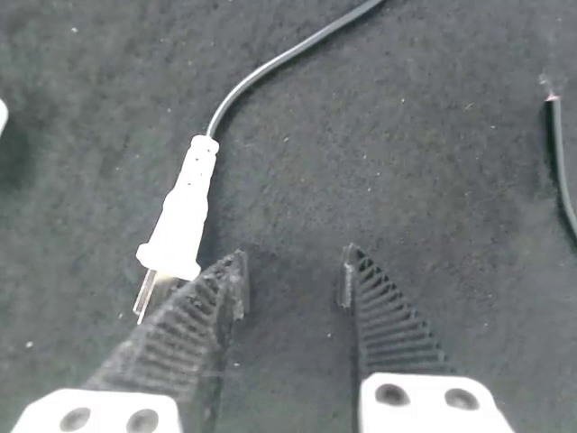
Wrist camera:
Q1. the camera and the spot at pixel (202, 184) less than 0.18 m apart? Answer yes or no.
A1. Yes.

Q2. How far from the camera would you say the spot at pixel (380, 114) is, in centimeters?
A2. 12.8 cm.

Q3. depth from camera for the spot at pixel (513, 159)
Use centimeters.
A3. It's about 13.9 cm away.

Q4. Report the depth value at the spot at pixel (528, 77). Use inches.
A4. I'd estimate 5.4 in.

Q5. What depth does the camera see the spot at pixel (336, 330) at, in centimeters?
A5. It's roughly 13.5 cm from the lens.

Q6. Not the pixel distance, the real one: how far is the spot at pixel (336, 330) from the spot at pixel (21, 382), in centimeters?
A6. 9.5 cm

